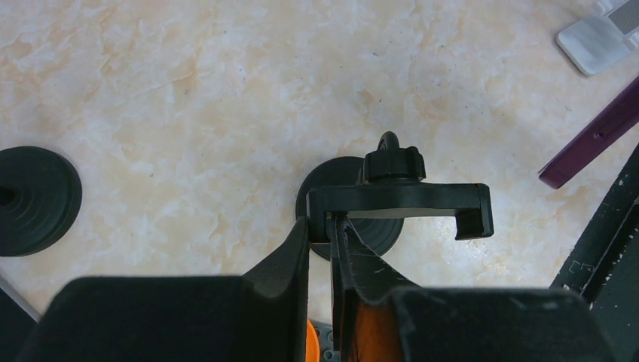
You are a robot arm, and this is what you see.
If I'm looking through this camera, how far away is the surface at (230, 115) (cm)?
36.3 cm
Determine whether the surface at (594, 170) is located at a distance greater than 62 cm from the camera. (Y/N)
N
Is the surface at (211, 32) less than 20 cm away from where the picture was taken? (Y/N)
N
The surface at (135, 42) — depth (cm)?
37.9 cm
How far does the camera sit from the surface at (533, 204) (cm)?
35.4 cm
